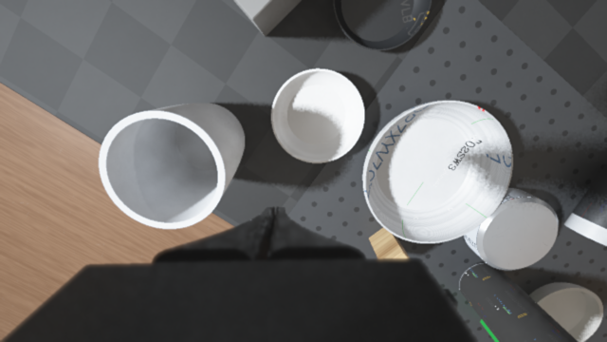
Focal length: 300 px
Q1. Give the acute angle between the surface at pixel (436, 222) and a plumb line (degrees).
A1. 35

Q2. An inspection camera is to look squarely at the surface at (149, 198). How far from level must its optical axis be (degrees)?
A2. 0

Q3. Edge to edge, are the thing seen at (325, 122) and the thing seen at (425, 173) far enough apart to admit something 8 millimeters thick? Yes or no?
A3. yes

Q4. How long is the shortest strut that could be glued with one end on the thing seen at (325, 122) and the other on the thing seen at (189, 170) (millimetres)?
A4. 30

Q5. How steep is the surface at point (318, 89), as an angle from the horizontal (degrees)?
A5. 2

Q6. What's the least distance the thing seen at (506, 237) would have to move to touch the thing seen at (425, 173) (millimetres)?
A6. 5

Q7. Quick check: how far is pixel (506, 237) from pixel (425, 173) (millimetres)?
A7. 104

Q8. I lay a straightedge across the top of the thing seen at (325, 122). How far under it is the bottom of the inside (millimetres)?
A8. 19

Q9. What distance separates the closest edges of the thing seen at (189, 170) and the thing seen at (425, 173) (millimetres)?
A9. 114

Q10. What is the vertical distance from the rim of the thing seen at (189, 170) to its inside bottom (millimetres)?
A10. 111

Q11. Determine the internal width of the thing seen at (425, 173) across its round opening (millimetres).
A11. 138

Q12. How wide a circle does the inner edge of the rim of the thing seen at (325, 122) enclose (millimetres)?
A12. 83

